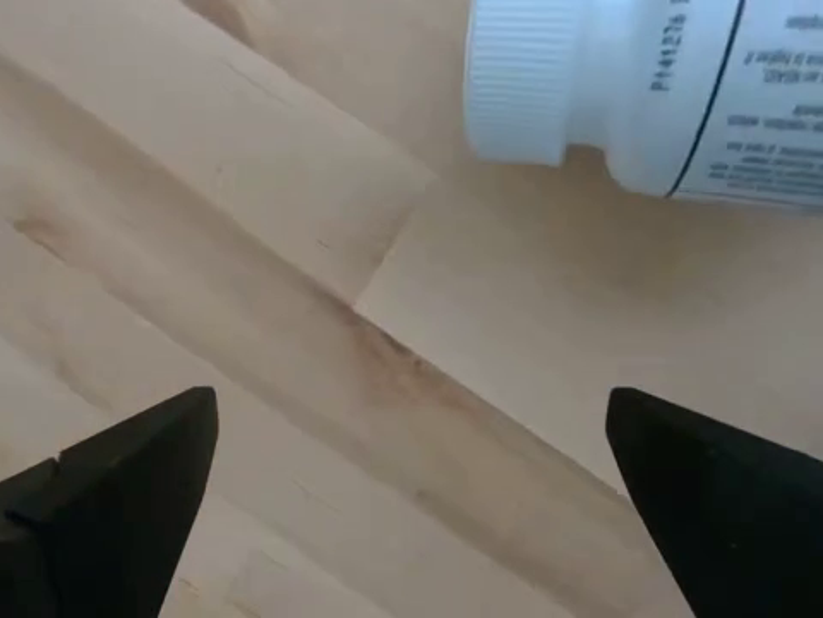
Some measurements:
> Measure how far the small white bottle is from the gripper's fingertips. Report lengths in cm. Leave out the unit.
7.2
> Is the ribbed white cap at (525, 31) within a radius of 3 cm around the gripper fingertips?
Nope.
